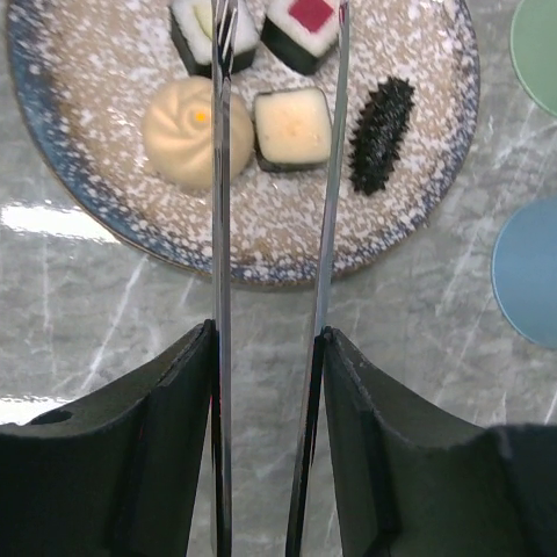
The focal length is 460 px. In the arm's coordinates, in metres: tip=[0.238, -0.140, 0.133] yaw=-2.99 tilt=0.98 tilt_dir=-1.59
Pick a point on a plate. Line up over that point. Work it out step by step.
Plate: at (92, 60)
Going straight down, the gripper lands at: (226, 326)
Gap right in the picture ≈ -0.080 m
Gap up in the picture ≈ 0.147 m
Picture right, in the arm's axes = (cos(yaw), sin(yaw)) = (cos(-2.99), sin(-2.99)) = (-0.989, -0.151)
Picture up, in the arm's axes = (-sin(yaw), cos(yaw)) = (0.151, -0.989)
Move = gap right * picture right + gap up * picture up = -0.080 * (-0.989, -0.151) + 0.147 * (0.151, -0.989) = (0.101, -0.133) m
New position = tip + move = (0.238, -0.140) + (0.101, -0.133) = (0.339, -0.273) m
Distance to move = sqrt(0.101^2 + (-0.133)^2) = 0.167 m
Lined up before moving (within 0.02 m)? 0.167 >= 0.02, so no
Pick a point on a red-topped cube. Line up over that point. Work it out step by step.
Red-topped cube: at (310, 17)
Going straight down, the gripper lands at: (226, 326)
Gap right in the picture ≈ 0.039 m
Gap up in the picture ≈ 0.173 m
Picture right, in the arm's axes = (cos(yaw), sin(yaw)) = (cos(-2.99), sin(-2.99)) = (-0.989, -0.151)
Picture up, in the arm's axes = (-sin(yaw), cos(yaw)) = (0.151, -0.989)
Move = gap right * picture right + gap up * picture up = 0.039 * (-0.989, -0.151) + 0.173 * (0.151, -0.989) = (-0.012, -0.177) m
New position = tip + move = (0.238, -0.140) + (-0.012, -0.177) = (0.226, -0.317) m
Distance to move = sqrt((-0.012)^2 + (-0.177)^2) = 0.177 m
Lined up before moving (within 0.02 m)? 0.177 >= 0.02, so no
